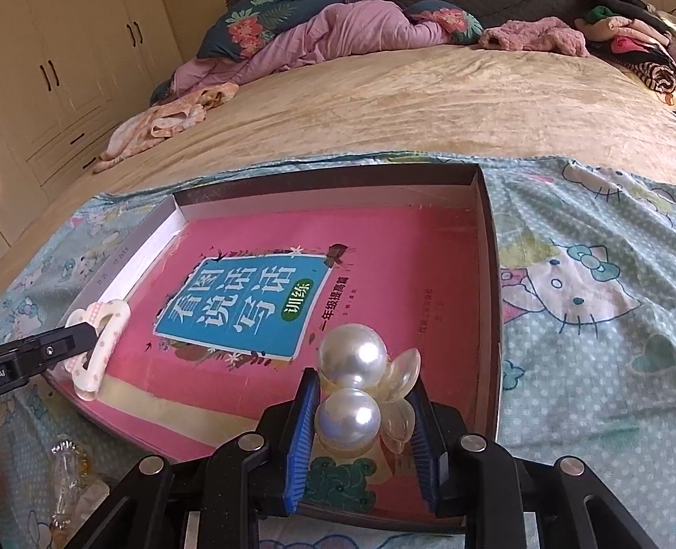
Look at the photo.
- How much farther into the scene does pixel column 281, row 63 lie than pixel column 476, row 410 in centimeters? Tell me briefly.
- Pixel column 281, row 63 is farther by 107.5 centimeters.
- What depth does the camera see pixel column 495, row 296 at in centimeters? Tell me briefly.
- Its depth is about 13.6 centimeters.
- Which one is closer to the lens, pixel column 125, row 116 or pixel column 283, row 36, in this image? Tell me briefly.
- It looks like pixel column 283, row 36 is nearer.
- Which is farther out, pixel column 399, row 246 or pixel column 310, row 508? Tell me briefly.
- Probably pixel column 399, row 246.
